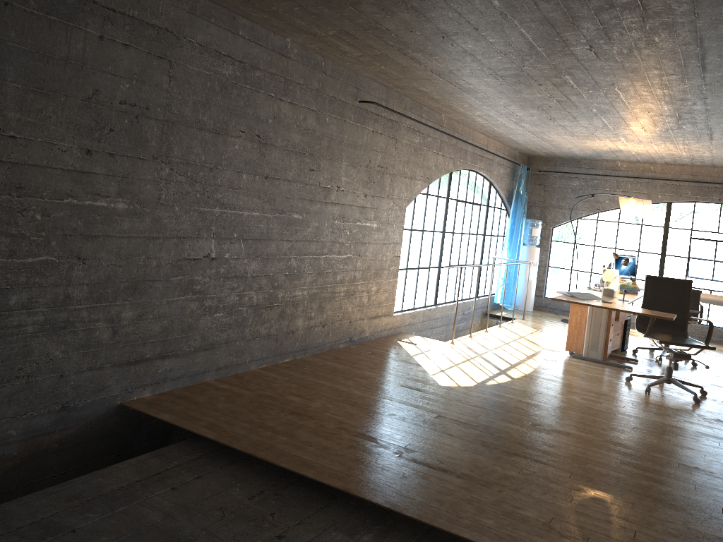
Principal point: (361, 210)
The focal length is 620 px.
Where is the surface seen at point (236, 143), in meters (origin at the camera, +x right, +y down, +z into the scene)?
(-0.87, -0.46, 4.33)

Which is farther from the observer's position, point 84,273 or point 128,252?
point 128,252

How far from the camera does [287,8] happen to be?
393 cm

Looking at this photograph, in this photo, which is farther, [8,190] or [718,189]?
[718,189]

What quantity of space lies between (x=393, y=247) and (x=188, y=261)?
9.49 feet

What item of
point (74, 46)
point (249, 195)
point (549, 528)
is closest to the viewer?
point (549, 528)

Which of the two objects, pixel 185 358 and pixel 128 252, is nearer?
pixel 128 252

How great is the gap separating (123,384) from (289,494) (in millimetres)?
1342

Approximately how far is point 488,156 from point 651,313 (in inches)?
159

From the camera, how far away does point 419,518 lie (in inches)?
107

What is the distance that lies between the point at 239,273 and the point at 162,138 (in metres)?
1.20

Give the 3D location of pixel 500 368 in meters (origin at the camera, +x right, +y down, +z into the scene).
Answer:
(1.28, 1.46, 5.74)

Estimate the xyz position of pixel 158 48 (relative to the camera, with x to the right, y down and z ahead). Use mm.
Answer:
(-1196, -955, 3671)

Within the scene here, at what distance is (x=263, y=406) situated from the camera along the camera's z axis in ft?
12.9

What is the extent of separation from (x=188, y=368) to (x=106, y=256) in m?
1.06

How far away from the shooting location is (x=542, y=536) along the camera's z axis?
2683 mm

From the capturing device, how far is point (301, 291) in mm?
5178

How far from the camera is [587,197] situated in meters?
9.94

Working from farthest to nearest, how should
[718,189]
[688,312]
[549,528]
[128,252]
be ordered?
1. [718,189]
2. [688,312]
3. [128,252]
4. [549,528]

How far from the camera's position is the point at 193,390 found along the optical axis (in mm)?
4076

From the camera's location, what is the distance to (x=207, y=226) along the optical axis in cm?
417

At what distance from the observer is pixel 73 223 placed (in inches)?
130

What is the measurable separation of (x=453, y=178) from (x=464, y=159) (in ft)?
75.5
